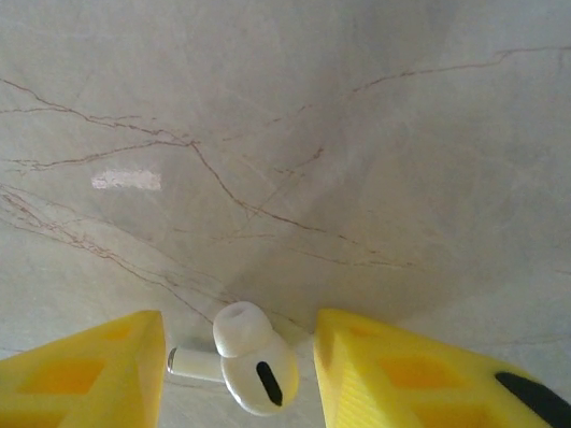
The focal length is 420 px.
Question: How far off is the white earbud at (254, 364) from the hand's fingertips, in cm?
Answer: 0.8 centimeters

